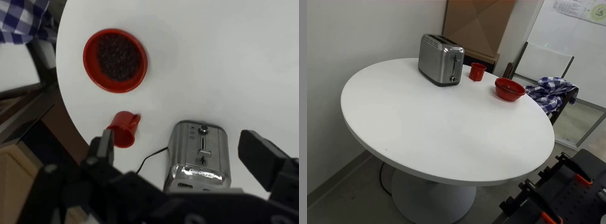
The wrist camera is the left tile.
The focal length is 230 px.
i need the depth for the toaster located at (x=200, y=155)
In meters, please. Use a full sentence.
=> From the viewpoint of this photo, the toaster located at (x=200, y=155) is 0.588 m away.
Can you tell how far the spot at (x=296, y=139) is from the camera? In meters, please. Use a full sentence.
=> The spot at (x=296, y=139) appears at a camera distance of 0.666 m.
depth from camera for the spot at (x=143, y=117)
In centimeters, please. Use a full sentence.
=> In camera coordinates, the spot at (x=143, y=117) has a depth of 72.5 cm.
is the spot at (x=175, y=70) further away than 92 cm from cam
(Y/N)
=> N
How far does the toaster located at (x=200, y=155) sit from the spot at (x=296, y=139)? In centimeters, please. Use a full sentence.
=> The Euclidean distance from the spot at (x=296, y=139) to the toaster located at (x=200, y=155) measures 28.9 cm.
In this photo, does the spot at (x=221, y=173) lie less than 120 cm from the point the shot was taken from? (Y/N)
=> Y
